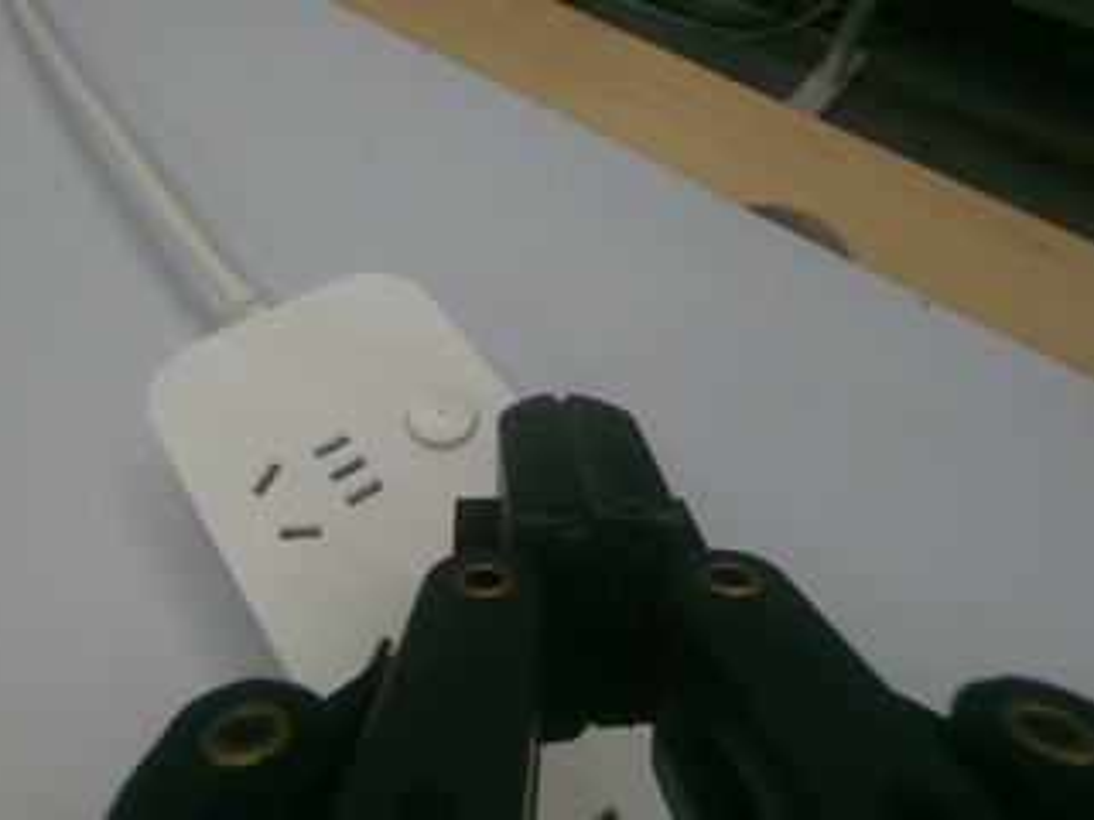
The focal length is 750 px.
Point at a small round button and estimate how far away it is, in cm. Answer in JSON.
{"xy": [439, 408], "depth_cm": 15.4}
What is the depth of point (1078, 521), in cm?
19.1
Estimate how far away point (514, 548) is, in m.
0.077
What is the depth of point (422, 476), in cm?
14.7
